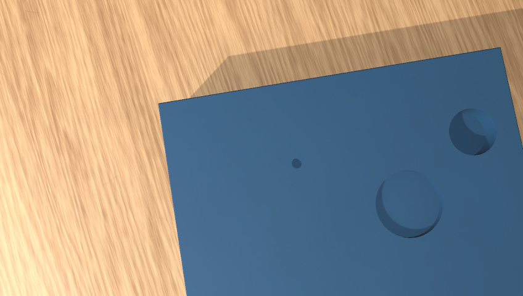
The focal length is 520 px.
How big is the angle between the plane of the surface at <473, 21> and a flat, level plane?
0 deg

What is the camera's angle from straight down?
6 deg

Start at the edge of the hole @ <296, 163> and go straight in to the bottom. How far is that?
0.4 cm

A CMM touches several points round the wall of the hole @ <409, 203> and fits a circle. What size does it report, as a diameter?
3.2 cm

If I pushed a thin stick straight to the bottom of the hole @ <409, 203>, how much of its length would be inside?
0.5 cm

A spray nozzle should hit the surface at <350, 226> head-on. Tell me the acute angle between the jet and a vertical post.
0 deg

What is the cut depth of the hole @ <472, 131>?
1.3 cm

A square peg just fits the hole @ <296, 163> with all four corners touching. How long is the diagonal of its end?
0.5 cm

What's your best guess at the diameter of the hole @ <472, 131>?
2.3 cm

